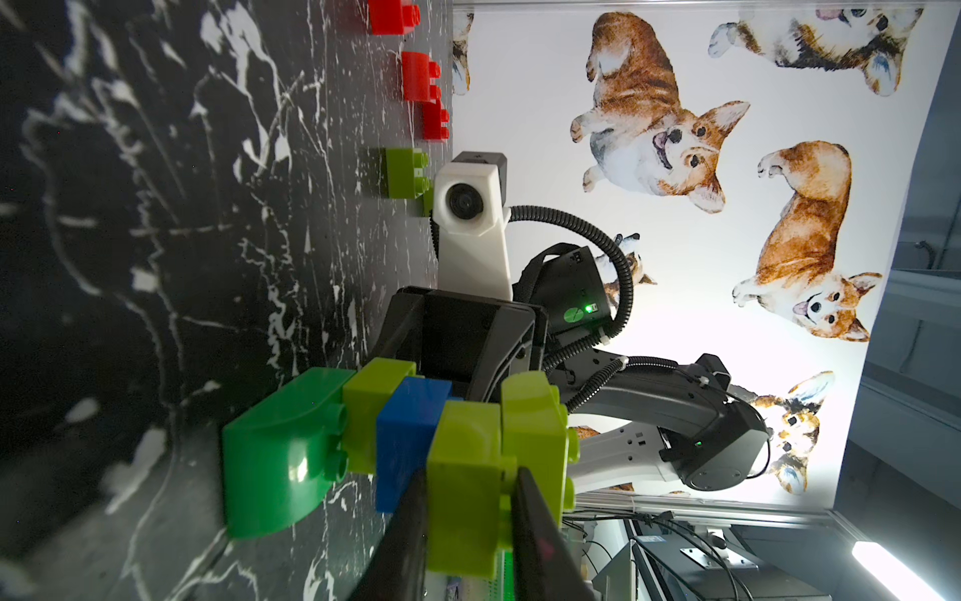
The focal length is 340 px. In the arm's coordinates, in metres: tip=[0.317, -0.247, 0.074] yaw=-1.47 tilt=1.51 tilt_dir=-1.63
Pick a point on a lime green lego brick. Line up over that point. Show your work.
Lime green lego brick: pixel (368, 391)
Where the gripper would land: (304, 474)
Gap right in the image: about 0.026 m
Gap up in the image: about 0.002 m
Image right, in the arm's axes = (cos(yaw), sin(yaw)) = (cos(-1.47), sin(-1.47)) = (0.101, -0.995)
Image up, in the arm's axes = (-sin(yaw), cos(yaw)) = (0.995, 0.101)
Move = gap right * image right + gap up * image up = 0.026 * (0.101, -0.995) + 0.002 * (0.995, 0.101) = (0.005, -0.026) m
Goal = tip + move = (0.317, -0.247) + (0.005, -0.026) = (0.322, -0.273) m
Distance to move = sqrt(0.005^2 + (-0.026)^2) = 0.026 m
Lined up already (within 0.02 m)? 0.026 >= 0.02, so no
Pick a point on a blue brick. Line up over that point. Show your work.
Blue brick: pixel (408, 418)
Where the gripper would land: (304, 474)
Gap right in the image: about 0.015 m
Gap up in the image: about 0.006 m
Image right, in the arm's axes = (cos(yaw), sin(yaw)) = (cos(-1.47), sin(-1.47)) = (0.101, -0.995)
Image up, in the arm's axes = (-sin(yaw), cos(yaw)) = (0.995, 0.101)
Move = gap right * image right + gap up * image up = 0.015 * (0.101, -0.995) + 0.006 * (0.995, 0.101) = (0.007, -0.014) m
Goal = tip + move = (0.317, -0.247) + (0.007, -0.014) = (0.324, -0.261) m
Distance to move = sqrt(0.007^2 + (-0.014)^2) = 0.016 m
Lined up already (within 0.02 m)? 0.016 < 0.02, so yes
